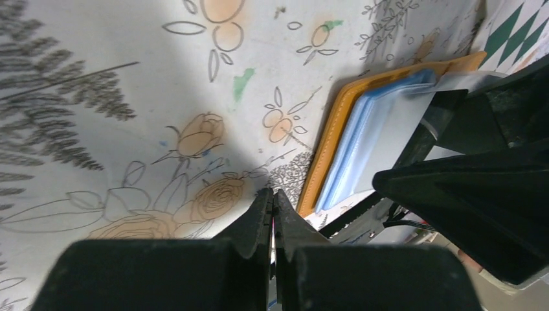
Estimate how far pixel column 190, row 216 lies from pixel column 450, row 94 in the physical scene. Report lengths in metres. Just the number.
0.171

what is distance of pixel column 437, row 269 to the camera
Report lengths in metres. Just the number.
0.032

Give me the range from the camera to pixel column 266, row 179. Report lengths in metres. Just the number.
0.143

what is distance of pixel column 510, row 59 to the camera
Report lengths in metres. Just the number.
0.277

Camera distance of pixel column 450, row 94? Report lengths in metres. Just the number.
0.175

